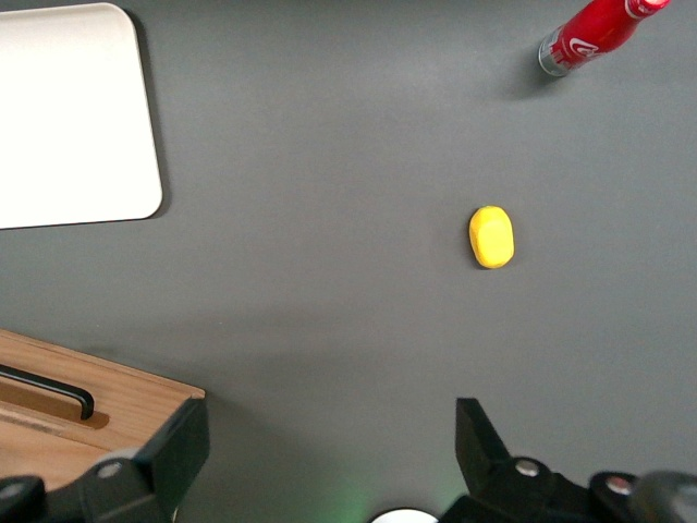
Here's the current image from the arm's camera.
Q: Could you work out the distance between the coke bottle at pixel (x=595, y=35) and the tray at pixel (x=76, y=121)?
A: 61.5 centimeters
Q: Now determine: the coke bottle at pixel (x=595, y=35) or the tray at pixel (x=76, y=121), which is farther from the camera?
A: The tray
Q: Please determine whether pixel (x=332, y=77) is closer to the camera than pixel (x=245, y=477).
A: Yes
Q: Where along the depth axis is pixel (x=214, y=260), counting from the camera?
A: 58.0 centimeters
Q: Estimate the distance between the camera and pixel (x=45, y=291).
A: 59.8 centimeters
